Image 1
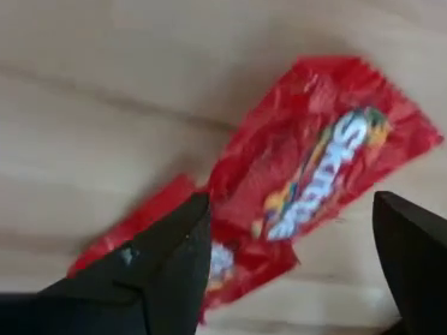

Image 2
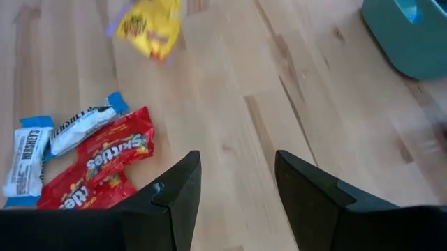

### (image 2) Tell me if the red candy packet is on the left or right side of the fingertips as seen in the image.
Left.

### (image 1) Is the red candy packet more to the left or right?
Right.

